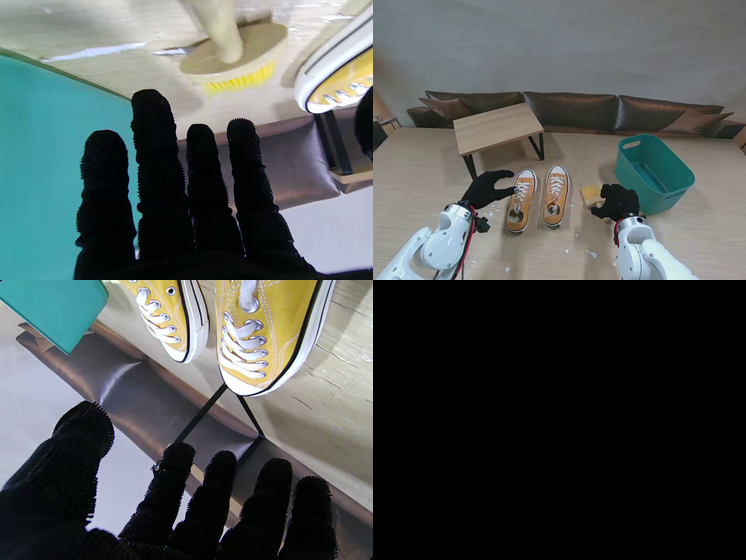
viewer distance to the wooden brush near [235, 54] = 15 cm.
Euclidean the teal basket near [10, 156]–the wooden brush near [235, 54] = 16 cm.
d(the spot at pixel [135, 33], the spot at pixel [12, 75]) = 8 cm.
measured depth of the spot at pixel [12, 75] = 15 cm.
the teal basket near [10, 156] camera depth = 14 cm.
